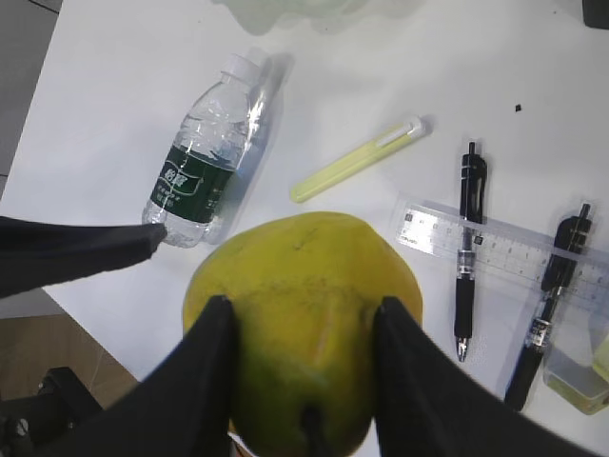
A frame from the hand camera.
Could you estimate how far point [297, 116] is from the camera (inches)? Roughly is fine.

17 inches.

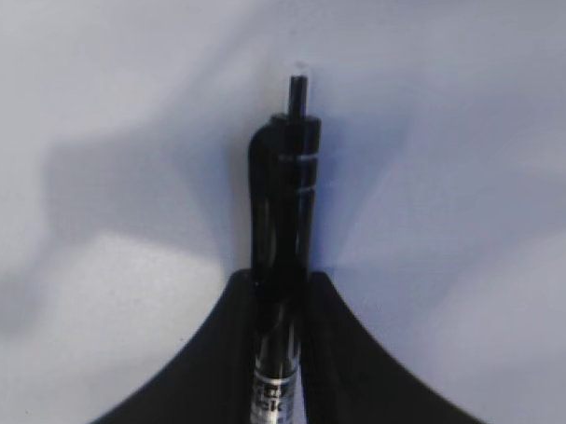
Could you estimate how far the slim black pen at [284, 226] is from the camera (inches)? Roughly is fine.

4 inches.

